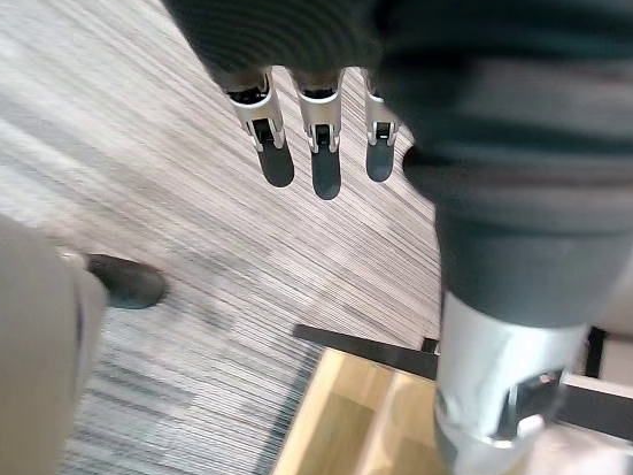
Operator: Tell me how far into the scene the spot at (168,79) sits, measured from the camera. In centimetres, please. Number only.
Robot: 55.9
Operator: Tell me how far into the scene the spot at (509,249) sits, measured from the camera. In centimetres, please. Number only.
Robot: 5.6
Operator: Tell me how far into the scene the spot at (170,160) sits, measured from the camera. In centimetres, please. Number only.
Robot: 54.6
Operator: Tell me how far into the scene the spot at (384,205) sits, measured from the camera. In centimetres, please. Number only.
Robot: 72.2
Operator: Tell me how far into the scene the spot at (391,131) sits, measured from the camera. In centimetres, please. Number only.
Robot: 14.2
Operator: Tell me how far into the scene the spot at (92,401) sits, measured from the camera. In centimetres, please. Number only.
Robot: 47.3
